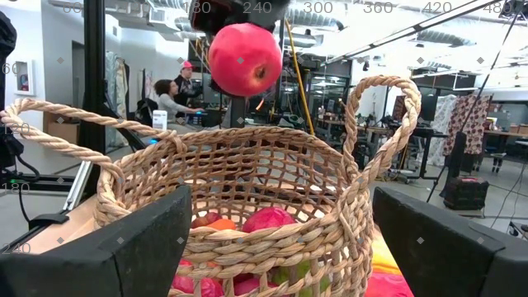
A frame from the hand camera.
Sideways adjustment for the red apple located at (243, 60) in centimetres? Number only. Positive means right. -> -2.8
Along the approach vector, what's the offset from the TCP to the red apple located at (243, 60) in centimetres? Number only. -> 16.2
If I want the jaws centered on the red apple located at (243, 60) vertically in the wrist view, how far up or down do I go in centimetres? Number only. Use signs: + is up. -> +4.7
